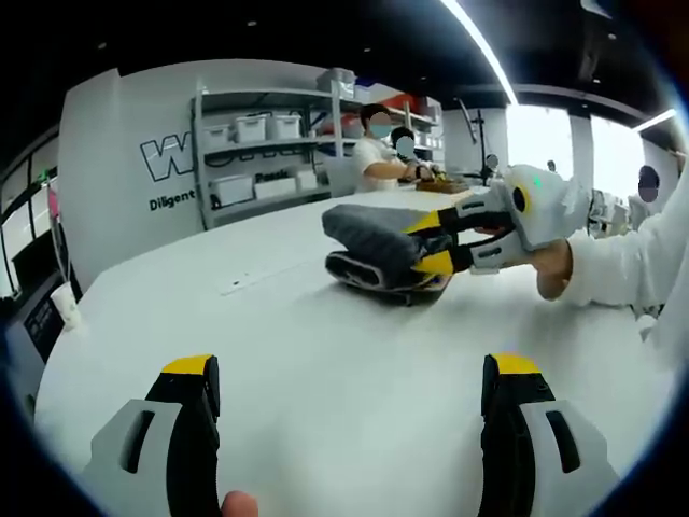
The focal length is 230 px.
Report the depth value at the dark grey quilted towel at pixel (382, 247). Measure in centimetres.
The camera is 24.6cm from the dark grey quilted towel at pixel (382, 247).
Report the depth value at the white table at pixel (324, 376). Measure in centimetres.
The camera is 17.6cm from the white table at pixel (324, 376).
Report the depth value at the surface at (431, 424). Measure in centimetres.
The camera is 12.1cm from the surface at (431, 424).
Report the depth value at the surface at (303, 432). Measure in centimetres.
The camera is 12.5cm from the surface at (303, 432).
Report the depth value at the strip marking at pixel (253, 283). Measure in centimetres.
The camera is 34.6cm from the strip marking at pixel (253, 283).
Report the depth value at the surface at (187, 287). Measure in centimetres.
The camera is 34.6cm from the surface at (187, 287).
